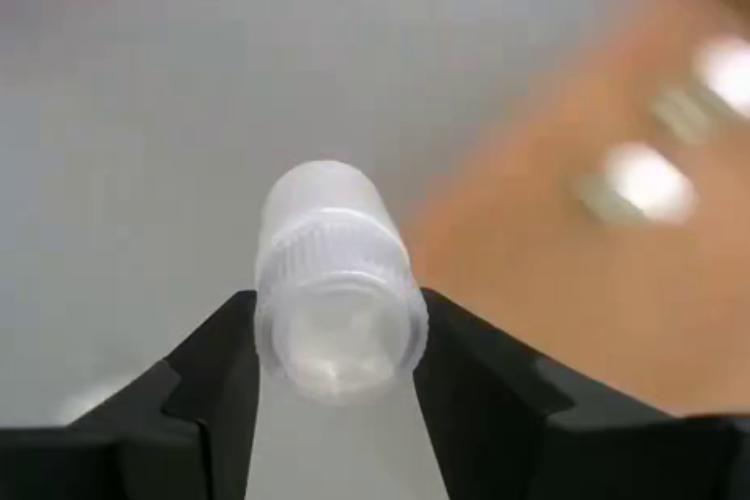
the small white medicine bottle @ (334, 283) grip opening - 1.3 in
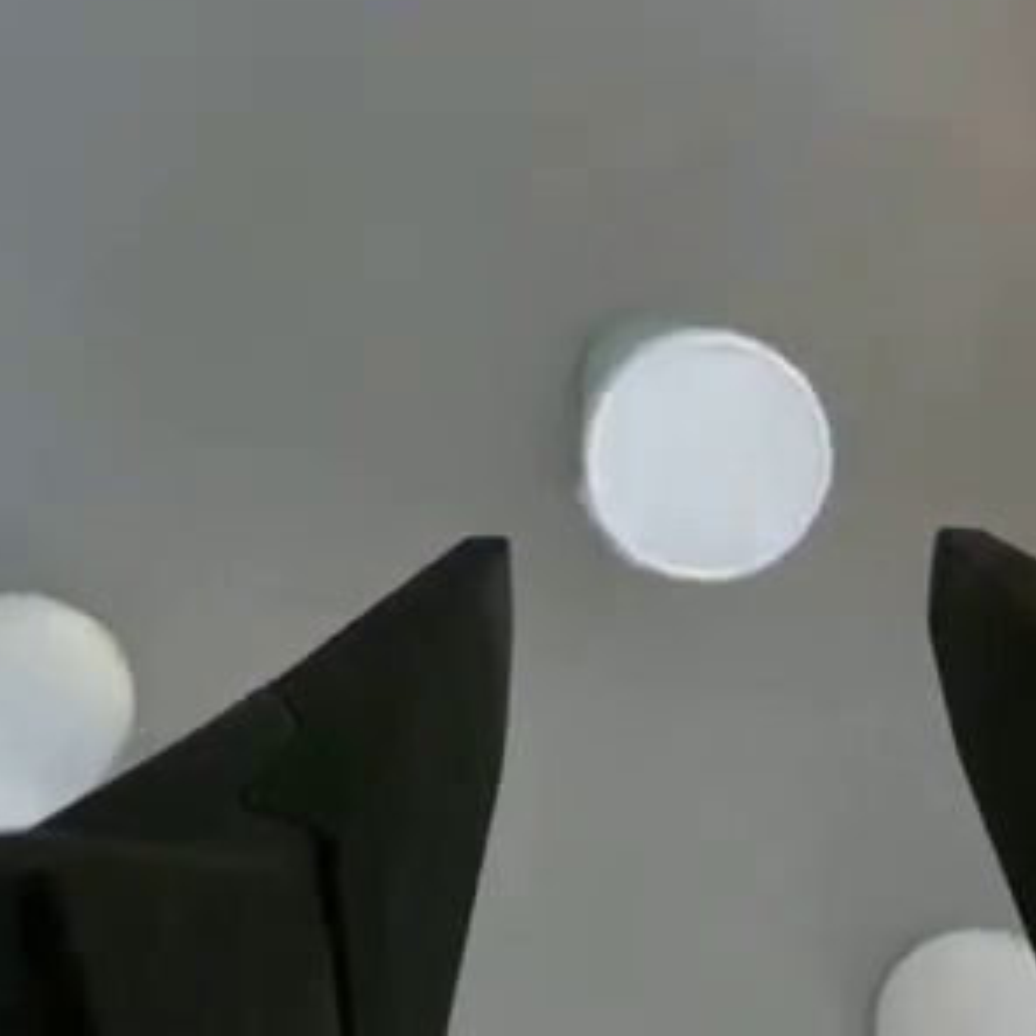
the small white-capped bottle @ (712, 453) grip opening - 1.1 in
